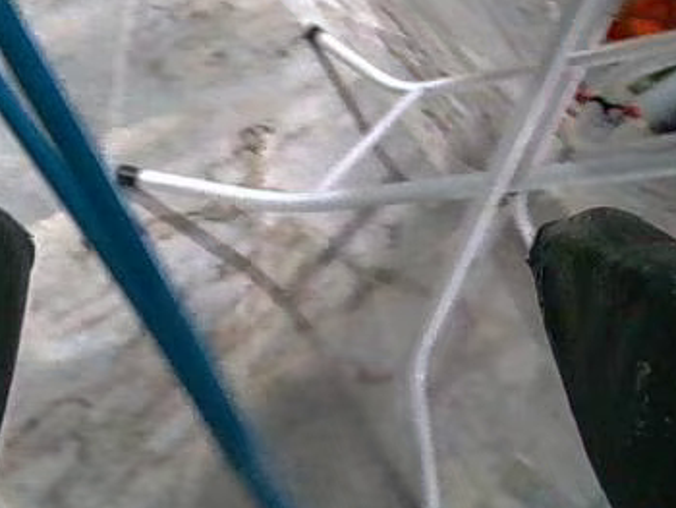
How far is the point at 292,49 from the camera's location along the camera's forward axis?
1257 millimetres

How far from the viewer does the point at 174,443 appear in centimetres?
86.4

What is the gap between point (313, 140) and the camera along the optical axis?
1.196 metres

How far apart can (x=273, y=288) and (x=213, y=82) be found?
0.327m

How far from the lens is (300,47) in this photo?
1.272 m

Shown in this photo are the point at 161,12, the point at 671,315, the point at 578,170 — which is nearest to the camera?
the point at 671,315

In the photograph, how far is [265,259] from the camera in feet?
3.421

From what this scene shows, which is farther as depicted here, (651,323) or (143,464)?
(143,464)

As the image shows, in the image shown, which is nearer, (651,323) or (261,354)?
(651,323)

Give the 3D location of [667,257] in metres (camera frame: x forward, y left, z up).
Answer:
(0.079, -0.032, 0.000)

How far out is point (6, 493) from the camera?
2.436ft

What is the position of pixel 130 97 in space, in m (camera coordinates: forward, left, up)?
(1.027, 0.281, 0.210)

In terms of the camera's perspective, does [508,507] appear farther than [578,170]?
Yes

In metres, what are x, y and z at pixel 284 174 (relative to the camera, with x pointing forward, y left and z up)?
(1.130, 0.079, 0.114)

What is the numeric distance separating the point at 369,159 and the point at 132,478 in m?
0.635

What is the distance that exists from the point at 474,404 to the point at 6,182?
703 mm

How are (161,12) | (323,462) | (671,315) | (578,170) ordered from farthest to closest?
(161,12)
(323,462)
(578,170)
(671,315)

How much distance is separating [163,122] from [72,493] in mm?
498

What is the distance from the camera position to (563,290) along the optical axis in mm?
95

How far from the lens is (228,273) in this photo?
998 millimetres

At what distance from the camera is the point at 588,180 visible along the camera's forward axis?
2.551ft

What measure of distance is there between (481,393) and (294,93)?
0.531 meters

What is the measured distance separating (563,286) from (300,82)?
1.176 meters
